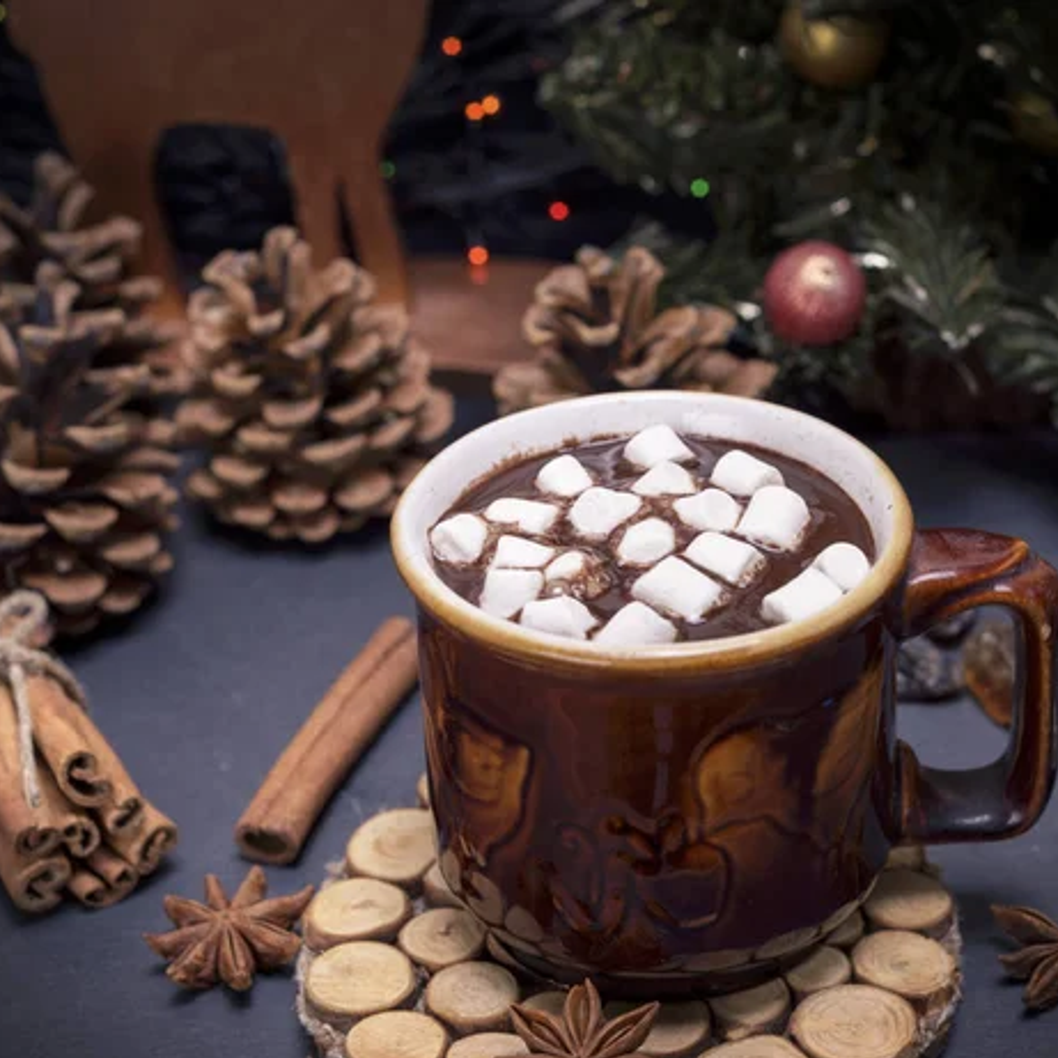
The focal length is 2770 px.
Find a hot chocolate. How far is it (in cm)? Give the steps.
Position in the image: (655, 540)
Endpoints: (430, 540), (870, 540)
Size in pixels = 870 − 430 = 440 px
True size ≈ 7.6 cm
Distance from the camera = focal length × true size ÷ size in pixels = 2770 × 7.6 ÷ 440 = 47.8 cm
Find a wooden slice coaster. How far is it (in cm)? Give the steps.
Position in the image: (714, 1038)
Endpoints: (297, 965), (958, 1001)
Size in pixels = √((958 − 297)² + (1001 − 965)²) = 662 px
True size ≈ 11.5 cm
Distance from the camera = focal length × true size ÷ size in pixels = 2770 × 11.5 ÷ 662 = 48.1 cm
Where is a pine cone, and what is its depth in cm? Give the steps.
Position in the image: (37, 460)
Endpoints: (24, 285), (60, 629)
Size in pixels = √((60 − 24)² + (629 − 285)²) = 346 px
True size ≈ 7.7 cm
Distance from the camera = focal length × true size ÷ size in pixels = 2770 × 7.7 ÷ 346 = 61.6 cm
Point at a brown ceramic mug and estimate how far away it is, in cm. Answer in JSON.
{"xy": [705, 733], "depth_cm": 45.1}
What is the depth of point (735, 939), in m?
0.469
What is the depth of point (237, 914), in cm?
51.7
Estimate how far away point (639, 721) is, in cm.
45.1
